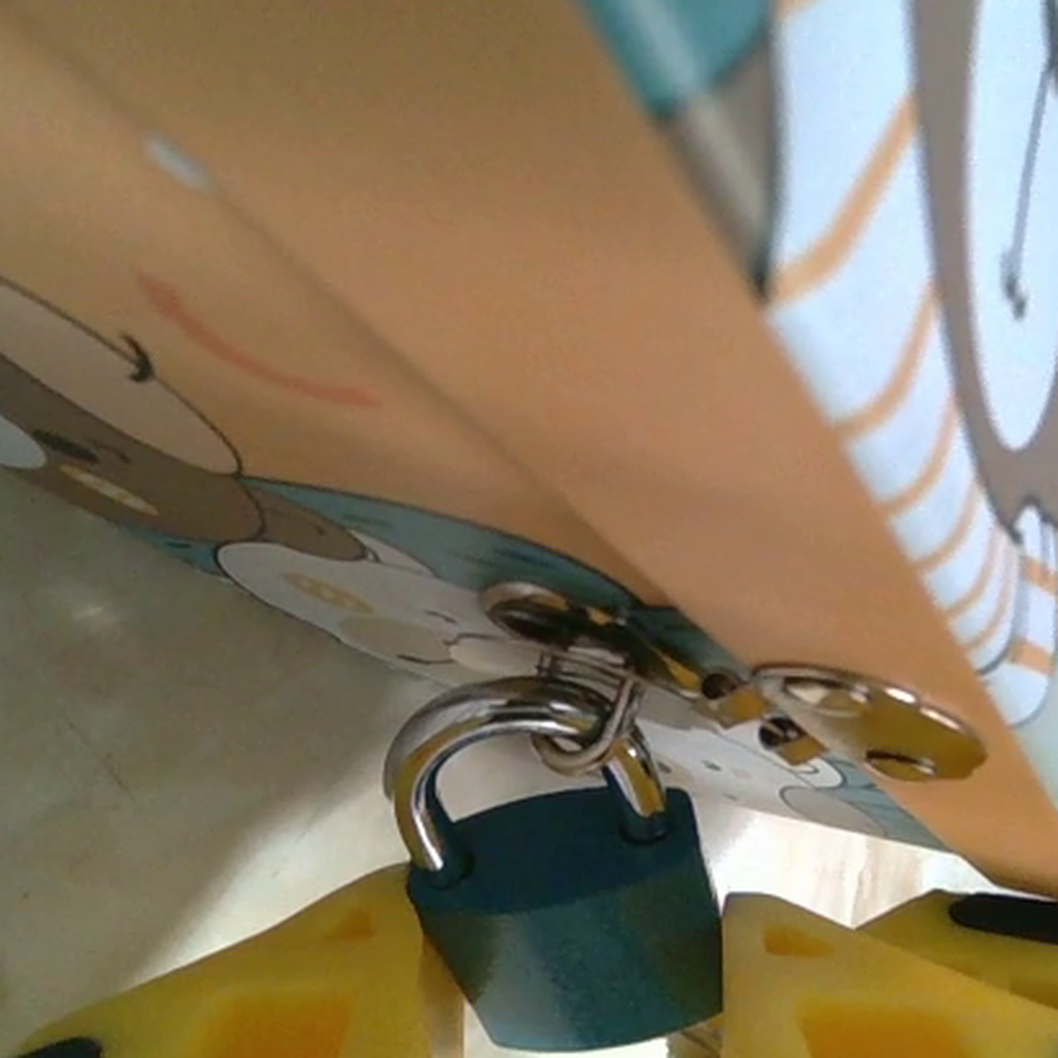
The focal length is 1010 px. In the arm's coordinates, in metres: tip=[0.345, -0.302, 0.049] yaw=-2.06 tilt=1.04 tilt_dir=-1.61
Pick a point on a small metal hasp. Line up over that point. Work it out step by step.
Small metal hasp: pixel (628, 657)
Where the gripper would land: (330, 868)
Gap right in the picture ~ -0.012 m, ignoring height (the point only appears right of the landing spot because of the viewpoint)
Gap up in the picture ~ 0.030 m
Picture right, in the arm's axes = (cos(yaw), sin(yaw)) = (cos(-2.06), sin(-2.06)) = (-0.470, -0.883)
Picture up, in the arm's axes = (-sin(yaw), cos(yaw)) = (0.883, -0.470)
Move = gap right * picture right + gap up * picture up = -0.012 * (-0.470, -0.883) + 0.030 * (0.883, -0.470) = (0.032, -0.004) m
New position = tip + move = (0.345, -0.302) + (0.032, -0.004) = (0.377, -0.306) m
Length of the move = sqrt(0.032**2 + (-0.004)**2) = 0.032 m
Already lined up (within 0.02 m)? 0.032 >= 0.02, so no
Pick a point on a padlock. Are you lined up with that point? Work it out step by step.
Padlock: pixel (567, 926)
Where the gripper would land: (330, 868)
Gap right in the picture ~ -0.014 m, ignoring height (the point only appears right of the landing spot because of the viewpoint)
Gap up in the picture ~ 0.009 m, ignoring height (the point only appears below the landing spot because of the viewpoint)
Picture right, in the arm's axes = (cos(yaw), sin(yaw)) = (cos(-2.06), sin(-2.06)) = (-0.470, -0.883)
Picture up, in the arm's axes = (-sin(yaw), cos(yaw)) = (0.883, -0.470)
Move = gap right * picture right + gap up * picture up = -0.014 * (-0.470, -0.883) + 0.009 * (0.883, -0.470) = (0.015, 0.008) m
New position = tip + move = (0.345, -0.302) + (0.015, 0.008) = (0.360, -0.294) m
Length of the move = sqrt(0.015**2 + 0.008**2) = 0.017 m
Lined up (within 0.02 m)? 0.017 < 0.02, so yes
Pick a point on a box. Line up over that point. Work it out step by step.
Box: pixel (541, 260)
Where the gripper would land: (330, 868)
Gap right in the picture ~ -0.047 m, ignoring height (the point only appears right of the landing spot because of the viewpoint)
Gap up in the picture ~ 0.050 m
Picture right, in the arm's axes = (cos(yaw), sin(yaw)) = (cos(-2.06), sin(-2.06)) = (-0.470, -0.883)
Picture up, in the arm's axes = (-sin(yaw), cos(yaw)) = (0.883, -0.470)
Move = gap right * picture right + gap up * picture up = -0.047 * (-0.470, -0.883) + 0.050 * (0.883, -0.470) = (0.066, 0.018) m
New position = tip + move = (0.345, -0.302) + (0.066, 0.018) = (0.411, -0.284) m
Length of the move = sqrt(0.066**2 + 0.018**2) = 0.068 m
Already lined up (within 0.02 m)? 0.068 >= 0.02, so no
